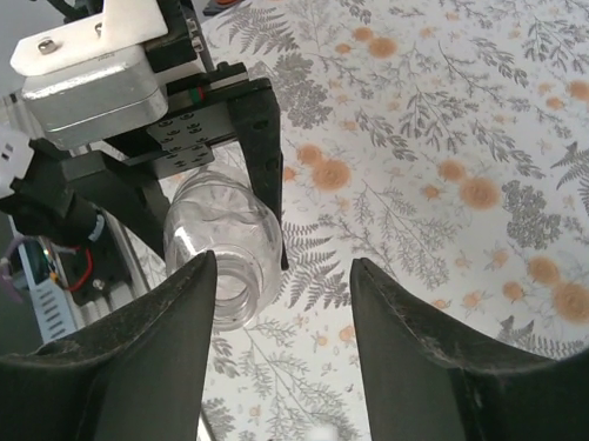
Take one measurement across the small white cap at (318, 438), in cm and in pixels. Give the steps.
True size ≈ 2.9 cm
Edges: (307, 438), (337, 438)
Apparent size = 337 − 307 = 30 px
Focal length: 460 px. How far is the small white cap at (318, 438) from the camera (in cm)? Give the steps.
Depth = focal length × true size / apparent size = 460 × 2.9 / 30 = 44.5 cm
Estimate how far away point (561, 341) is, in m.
0.441
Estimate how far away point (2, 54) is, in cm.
69.1
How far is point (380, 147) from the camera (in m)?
0.579
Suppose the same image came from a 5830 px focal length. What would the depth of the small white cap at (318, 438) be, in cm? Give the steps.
Depth = focal length × true size / apparent size = 5830 × 2.9 / 30 = 563.6 cm
